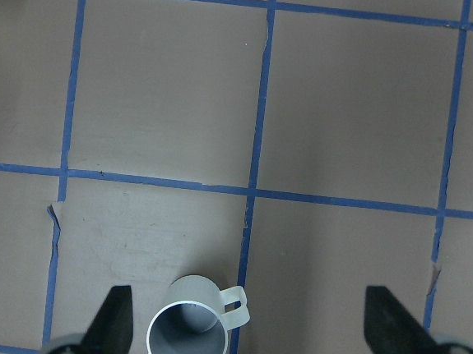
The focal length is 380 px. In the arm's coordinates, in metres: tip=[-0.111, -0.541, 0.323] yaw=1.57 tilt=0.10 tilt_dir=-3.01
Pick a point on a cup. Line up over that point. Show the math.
Cup: pixel (192, 324)
Where the gripper would land: (229, 201)
Error right in the image ≈ -0.049 m
Error up in the image ≈ -0.158 m
Image right, in the arm's axes = (cos(yaw), sin(yaw)) = (cos(1.57), sin(1.57)) = (0.001, 1.000)
Image up, in the arm's axes = (-sin(yaw), cos(yaw)) = (-1.000, 0.001)
Move = error right * image right + error up * image up = -0.049 * (0.001, 1.000) + (-0.158) * (-1.000, 0.001) = (0.158, -0.049) m
Target = tip + move = (-0.111, -0.541) + (0.158, -0.049) = (0.047, -0.590) m
Distance to move = sqrt(0.158^2 + (-0.049)^2) = 0.165 m
Lined up before moving (within 0.02 m)? 0.165 >= 0.02, so no
